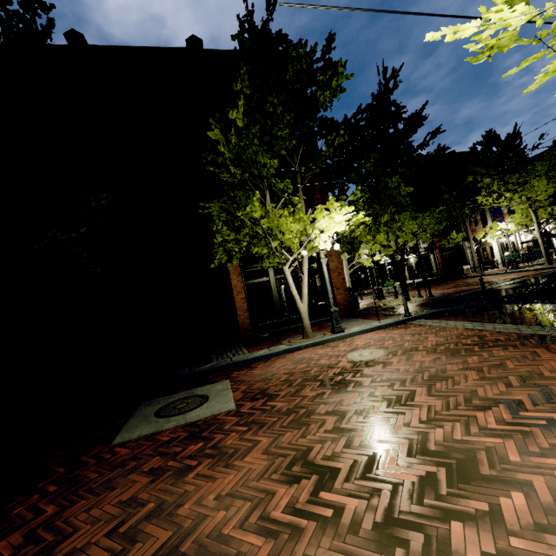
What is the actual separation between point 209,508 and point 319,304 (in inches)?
598

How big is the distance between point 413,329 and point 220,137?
803 centimetres

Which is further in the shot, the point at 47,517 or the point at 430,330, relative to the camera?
the point at 430,330

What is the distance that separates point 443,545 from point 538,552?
531mm

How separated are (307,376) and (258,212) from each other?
15.6 feet

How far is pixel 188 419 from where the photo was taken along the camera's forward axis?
4.94 metres

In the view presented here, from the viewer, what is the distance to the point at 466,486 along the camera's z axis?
2.33m

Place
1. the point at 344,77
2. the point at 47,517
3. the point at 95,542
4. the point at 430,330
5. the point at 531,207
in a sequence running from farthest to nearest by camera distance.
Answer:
the point at 531,207 > the point at 344,77 > the point at 430,330 > the point at 47,517 > the point at 95,542

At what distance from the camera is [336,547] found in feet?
6.63

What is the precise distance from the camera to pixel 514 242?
2634 centimetres

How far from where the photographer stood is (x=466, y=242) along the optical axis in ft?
92.9

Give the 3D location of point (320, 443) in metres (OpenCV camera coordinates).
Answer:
(0.51, 2.02, 3.39)

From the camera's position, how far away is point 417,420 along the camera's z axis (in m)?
3.47

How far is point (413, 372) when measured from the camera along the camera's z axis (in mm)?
5078

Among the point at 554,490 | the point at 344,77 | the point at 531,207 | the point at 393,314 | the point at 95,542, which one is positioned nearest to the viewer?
the point at 554,490

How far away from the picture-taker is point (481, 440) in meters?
2.86

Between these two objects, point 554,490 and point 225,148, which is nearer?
point 554,490

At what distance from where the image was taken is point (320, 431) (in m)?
3.67

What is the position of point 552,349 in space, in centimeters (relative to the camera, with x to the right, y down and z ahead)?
(478, 125, 484)

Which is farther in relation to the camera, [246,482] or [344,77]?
[344,77]

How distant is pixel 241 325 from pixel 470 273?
25059 mm

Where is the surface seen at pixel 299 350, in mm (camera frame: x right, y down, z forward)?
(666, 2269, 8695)

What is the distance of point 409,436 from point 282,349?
5595 mm
